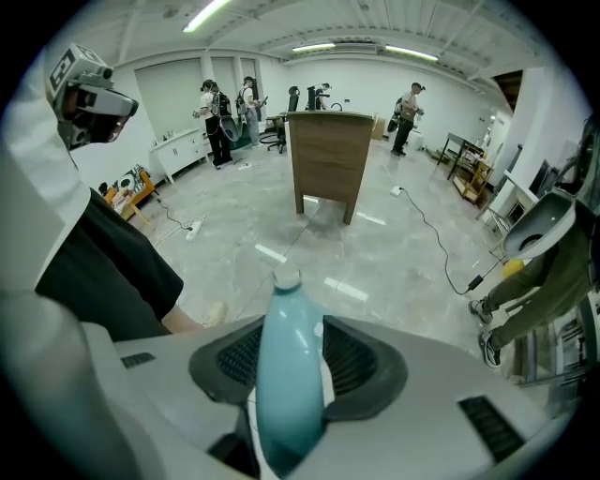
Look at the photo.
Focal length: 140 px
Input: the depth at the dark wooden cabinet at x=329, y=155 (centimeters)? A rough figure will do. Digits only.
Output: 73
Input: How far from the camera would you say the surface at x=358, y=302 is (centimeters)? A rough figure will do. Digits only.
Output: 71
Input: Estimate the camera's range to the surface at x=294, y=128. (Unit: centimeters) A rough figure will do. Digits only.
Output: 68
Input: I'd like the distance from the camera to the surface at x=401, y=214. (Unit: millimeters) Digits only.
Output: 1134
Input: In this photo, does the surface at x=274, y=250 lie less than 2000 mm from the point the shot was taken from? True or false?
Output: true
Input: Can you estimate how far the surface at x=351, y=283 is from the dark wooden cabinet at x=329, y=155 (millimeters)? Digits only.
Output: 760
